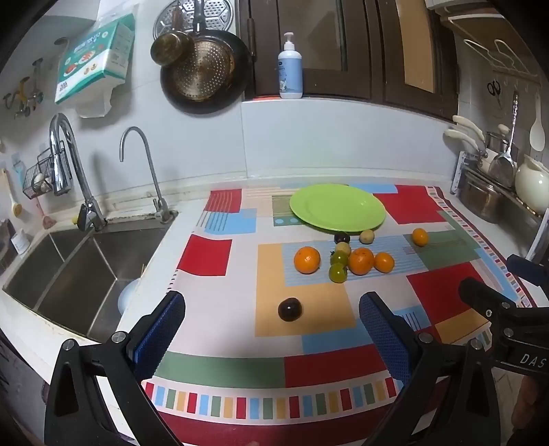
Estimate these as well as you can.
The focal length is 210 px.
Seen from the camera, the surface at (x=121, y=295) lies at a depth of 44.5 centimetres.
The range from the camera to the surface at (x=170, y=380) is 17.6 centimetres.
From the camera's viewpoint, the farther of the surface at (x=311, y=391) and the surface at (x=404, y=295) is the surface at (x=404, y=295).
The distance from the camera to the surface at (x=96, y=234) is 49.0 centimetres.
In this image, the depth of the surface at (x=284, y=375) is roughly 18.9 centimetres.
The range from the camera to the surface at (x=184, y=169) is 52.9 centimetres.
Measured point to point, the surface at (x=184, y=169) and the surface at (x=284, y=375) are 53.8 centimetres apart.
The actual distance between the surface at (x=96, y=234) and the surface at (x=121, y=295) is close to 22.1 centimetres.
